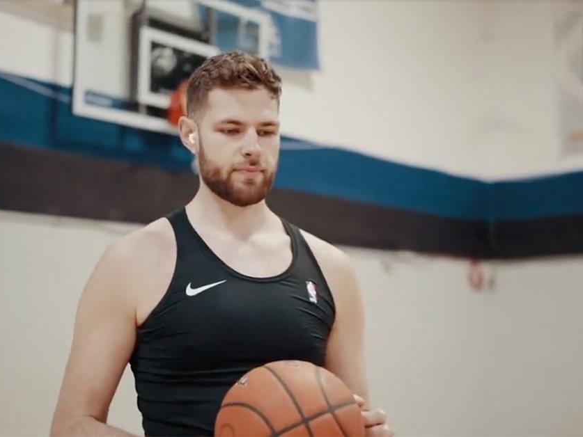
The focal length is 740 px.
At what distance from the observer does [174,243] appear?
67.7 inches

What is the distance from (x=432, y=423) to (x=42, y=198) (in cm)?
206

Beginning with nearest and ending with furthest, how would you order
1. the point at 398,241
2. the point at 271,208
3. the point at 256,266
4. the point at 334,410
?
the point at 334,410, the point at 256,266, the point at 271,208, the point at 398,241

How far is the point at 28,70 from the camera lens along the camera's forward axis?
220 cm

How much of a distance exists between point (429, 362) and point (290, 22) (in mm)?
1649

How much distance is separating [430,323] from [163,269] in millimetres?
2031

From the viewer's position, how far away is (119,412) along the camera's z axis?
7.53 feet

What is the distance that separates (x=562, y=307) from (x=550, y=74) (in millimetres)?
1116

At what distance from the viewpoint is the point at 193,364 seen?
1.62m

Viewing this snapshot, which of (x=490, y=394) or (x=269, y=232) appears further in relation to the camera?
(x=490, y=394)

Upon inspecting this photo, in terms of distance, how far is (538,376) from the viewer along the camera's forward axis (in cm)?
344

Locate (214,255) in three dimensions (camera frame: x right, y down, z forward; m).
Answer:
(-0.18, 0.09, 1.69)

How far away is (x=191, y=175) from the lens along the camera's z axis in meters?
2.58

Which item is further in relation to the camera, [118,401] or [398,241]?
[398,241]

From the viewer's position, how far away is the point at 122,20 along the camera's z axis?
2394 mm

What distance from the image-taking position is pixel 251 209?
185 cm

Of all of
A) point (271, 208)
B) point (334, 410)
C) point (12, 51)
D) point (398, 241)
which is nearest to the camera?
point (334, 410)

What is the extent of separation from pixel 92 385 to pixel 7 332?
60 cm

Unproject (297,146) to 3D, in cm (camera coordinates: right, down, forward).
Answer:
(3, -29, 295)

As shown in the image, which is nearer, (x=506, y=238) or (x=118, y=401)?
(x=118, y=401)

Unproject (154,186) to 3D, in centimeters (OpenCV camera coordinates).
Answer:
(-46, -11, 249)

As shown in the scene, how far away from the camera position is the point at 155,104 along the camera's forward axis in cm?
244

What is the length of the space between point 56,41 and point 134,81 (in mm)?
271
